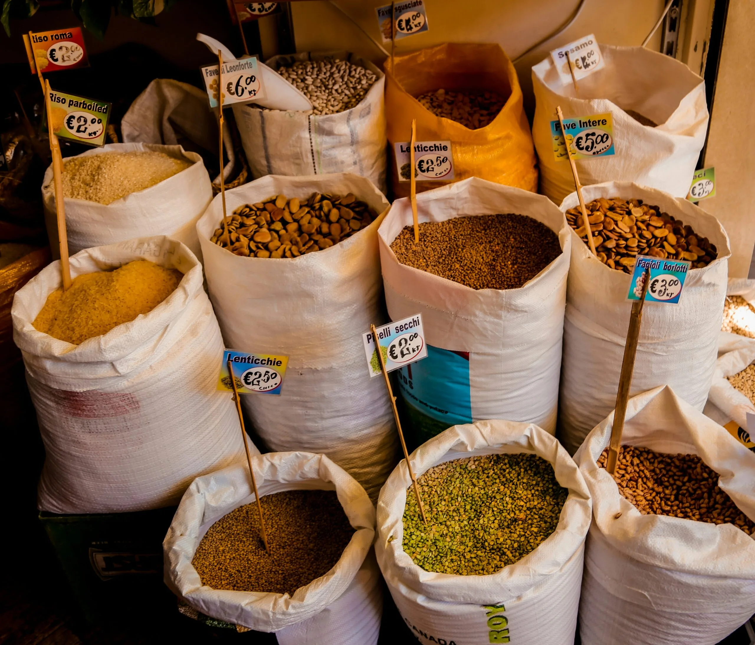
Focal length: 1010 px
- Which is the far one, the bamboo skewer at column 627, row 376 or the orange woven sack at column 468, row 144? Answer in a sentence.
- The orange woven sack lies farther out.
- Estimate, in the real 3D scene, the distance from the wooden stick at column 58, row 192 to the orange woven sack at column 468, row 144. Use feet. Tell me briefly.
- Close to 3.0 ft.
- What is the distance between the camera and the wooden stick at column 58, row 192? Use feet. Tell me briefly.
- Roughly 6.8 ft from the viewpoint.
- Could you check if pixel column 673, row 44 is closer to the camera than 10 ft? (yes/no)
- Yes.
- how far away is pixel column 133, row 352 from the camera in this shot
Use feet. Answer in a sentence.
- It's about 6.4 ft away.
